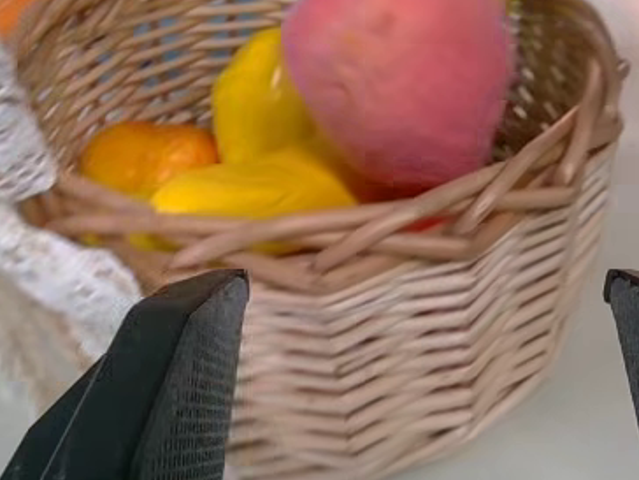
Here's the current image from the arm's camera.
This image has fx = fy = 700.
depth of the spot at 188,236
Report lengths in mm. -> 149 mm
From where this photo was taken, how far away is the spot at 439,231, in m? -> 0.155 m
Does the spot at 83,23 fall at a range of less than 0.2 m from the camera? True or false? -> false
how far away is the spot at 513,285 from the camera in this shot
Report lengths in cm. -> 17.5 cm
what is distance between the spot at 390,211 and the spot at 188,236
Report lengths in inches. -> 1.7 in
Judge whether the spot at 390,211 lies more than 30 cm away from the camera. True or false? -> false
